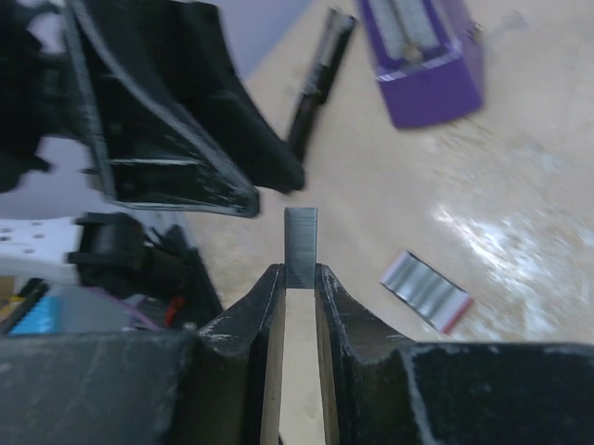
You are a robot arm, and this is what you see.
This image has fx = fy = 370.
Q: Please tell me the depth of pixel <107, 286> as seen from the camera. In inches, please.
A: Depth: 16.1 in.
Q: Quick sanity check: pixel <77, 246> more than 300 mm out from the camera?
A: Yes.
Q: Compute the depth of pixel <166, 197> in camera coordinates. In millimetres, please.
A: Approximately 190 mm.
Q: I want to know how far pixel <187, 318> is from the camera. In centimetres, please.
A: It's about 47.2 cm away.
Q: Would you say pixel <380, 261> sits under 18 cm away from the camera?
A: No.
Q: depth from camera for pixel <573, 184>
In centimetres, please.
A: I'd estimate 28.5 cm.
